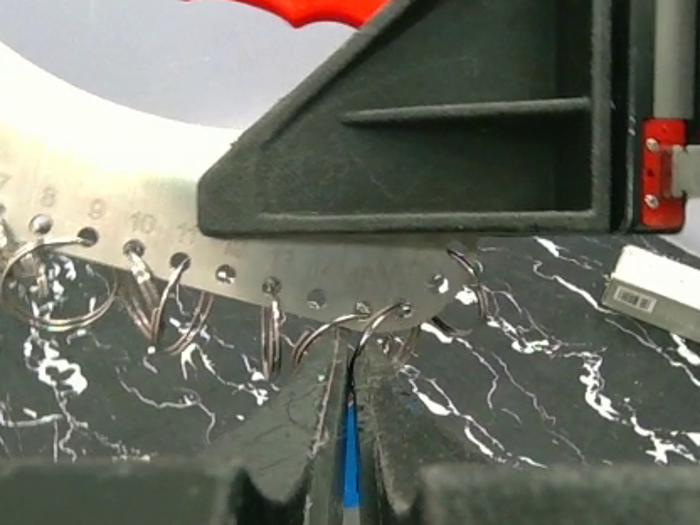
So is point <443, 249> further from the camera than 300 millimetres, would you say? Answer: no
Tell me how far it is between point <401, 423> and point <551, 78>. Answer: 78 millimetres
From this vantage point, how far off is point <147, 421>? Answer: 441 millimetres
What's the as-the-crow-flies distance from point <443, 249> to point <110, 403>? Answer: 370 millimetres
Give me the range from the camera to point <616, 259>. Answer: 627 millimetres
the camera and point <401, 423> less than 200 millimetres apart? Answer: yes
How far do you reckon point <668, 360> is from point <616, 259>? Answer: 132 millimetres
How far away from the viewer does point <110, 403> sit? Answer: 451 millimetres
